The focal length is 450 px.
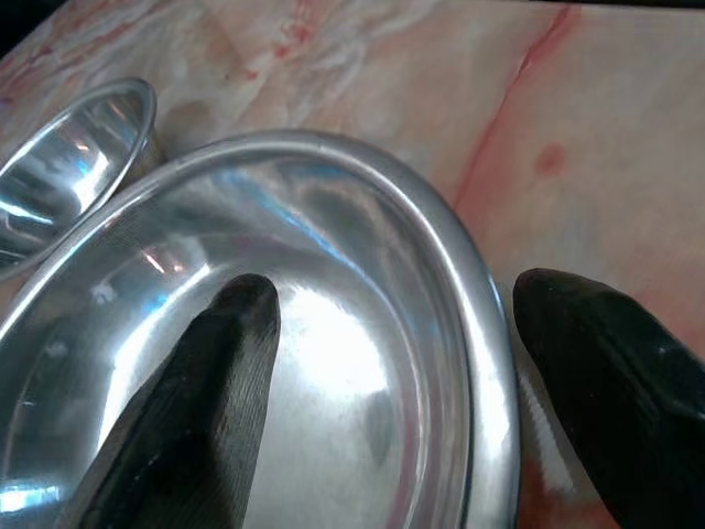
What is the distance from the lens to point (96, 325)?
0.164m

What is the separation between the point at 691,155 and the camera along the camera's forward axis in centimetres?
12.1

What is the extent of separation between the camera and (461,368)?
0.270ft

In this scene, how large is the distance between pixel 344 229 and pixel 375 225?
0.048 feet

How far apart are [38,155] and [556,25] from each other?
0.861 feet

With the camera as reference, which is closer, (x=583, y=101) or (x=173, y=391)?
(x=173, y=391)

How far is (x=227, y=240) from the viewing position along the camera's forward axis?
0.164 m

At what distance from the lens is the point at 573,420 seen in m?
0.080

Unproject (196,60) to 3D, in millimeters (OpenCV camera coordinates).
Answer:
(-110, -141, 310)

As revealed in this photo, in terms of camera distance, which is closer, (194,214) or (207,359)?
(207,359)

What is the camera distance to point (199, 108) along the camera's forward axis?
26.3 cm

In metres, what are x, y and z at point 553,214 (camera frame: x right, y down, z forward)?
(0.058, -0.013, 0.129)

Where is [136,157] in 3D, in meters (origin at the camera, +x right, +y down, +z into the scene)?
(-0.090, -0.043, 0.182)

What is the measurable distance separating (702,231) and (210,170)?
0.141 metres

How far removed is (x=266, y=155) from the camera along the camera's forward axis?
136 millimetres

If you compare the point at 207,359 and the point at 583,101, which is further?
the point at 583,101

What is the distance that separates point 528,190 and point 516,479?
0.306ft

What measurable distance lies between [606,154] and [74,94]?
1.403 feet

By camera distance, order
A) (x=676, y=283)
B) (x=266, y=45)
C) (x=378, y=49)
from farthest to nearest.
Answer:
1. (x=266, y=45)
2. (x=378, y=49)
3. (x=676, y=283)

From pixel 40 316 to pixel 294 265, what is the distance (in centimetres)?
9.0

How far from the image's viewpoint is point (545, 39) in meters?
0.171

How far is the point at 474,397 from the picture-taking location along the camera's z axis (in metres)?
0.075

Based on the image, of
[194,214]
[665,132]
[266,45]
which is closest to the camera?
[665,132]
